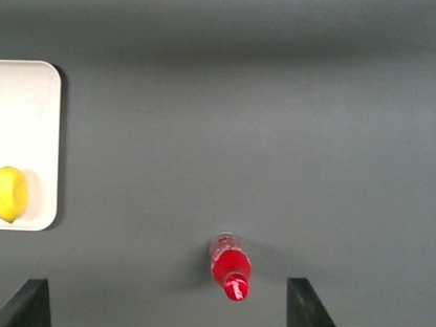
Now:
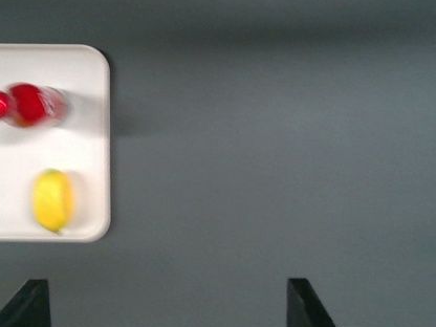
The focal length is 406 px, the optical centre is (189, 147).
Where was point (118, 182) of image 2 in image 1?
[67, 180]
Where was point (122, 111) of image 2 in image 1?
[72, 118]
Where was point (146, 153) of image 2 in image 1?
[91, 155]
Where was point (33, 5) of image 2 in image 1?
[1, 28]
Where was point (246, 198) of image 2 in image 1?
[179, 198]
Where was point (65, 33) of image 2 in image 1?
[27, 51]
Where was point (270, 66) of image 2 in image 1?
[202, 82]
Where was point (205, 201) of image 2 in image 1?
[142, 200]
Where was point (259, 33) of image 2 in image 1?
[193, 53]
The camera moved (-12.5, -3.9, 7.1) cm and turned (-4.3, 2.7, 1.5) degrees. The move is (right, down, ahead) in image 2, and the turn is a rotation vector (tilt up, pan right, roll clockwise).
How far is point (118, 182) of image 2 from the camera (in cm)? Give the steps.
Same point in image 1: (67, 180)
Lens distortion: small
With the camera's turn undone = (67, 180) rotated by (4.3, -2.7, -1.5) degrees = (47, 153)
Shift in x = 47 - 118 = -71 px
Pixels from centre = 47 - 189 = -142 px
Depth = (focal length · move right - pixels from centre · move ahead) / shift = (406 · (-12.5) - (-142) · 7.1) / (-71) = (-5075 - (-1008.2)) / (-71) = -4066.8 / (-71) = 57.3 cm
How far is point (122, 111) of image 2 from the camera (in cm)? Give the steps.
Same point in image 1: (72, 118)
Lens distortion: small
With the camera's turn undone = (72, 118) rotated by (4.3, -2.7, -1.5) degrees = (49, 90)
Shift in x = 49 - 122 = -73 px
Pixels from centre = 49 - 189 = -140 px
Depth = (focal length · move right - pixels from centre · move ahead) / shift = (406 · (-12.5) - (-140) · 7.1) / (-73) = (-5075 - (-994)) / (-73) = -4081 / (-73) = 55.9 cm
